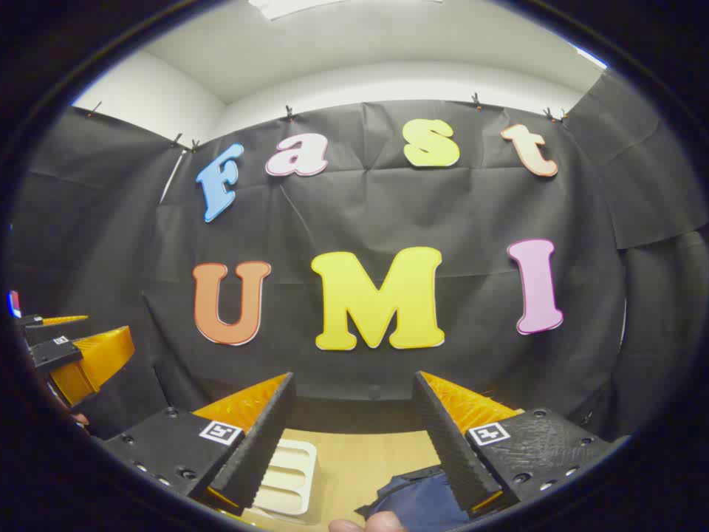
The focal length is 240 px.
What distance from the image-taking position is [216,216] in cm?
73.1

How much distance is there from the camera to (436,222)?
0.631 m

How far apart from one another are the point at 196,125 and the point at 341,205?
106.4 cm

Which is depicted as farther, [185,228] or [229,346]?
[185,228]

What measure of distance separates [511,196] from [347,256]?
0.550 metres

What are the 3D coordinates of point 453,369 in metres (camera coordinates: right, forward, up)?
(0.259, 0.530, -0.304)

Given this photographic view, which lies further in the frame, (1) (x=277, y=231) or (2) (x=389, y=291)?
(1) (x=277, y=231)

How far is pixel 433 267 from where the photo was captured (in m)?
0.606

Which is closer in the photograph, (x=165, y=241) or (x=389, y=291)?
(x=389, y=291)

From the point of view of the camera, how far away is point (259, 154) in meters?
0.770

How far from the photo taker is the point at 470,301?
56.8cm

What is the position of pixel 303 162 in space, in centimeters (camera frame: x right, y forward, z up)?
(-17.2, 71.8, 39.2)

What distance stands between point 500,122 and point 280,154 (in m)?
0.878

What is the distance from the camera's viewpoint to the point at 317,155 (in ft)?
2.355

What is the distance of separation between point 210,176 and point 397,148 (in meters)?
0.732

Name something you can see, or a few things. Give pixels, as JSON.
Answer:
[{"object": "schoolbag", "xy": [419, 502]}]

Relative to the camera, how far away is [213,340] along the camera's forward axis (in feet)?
2.008

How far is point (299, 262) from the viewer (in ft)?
2.169
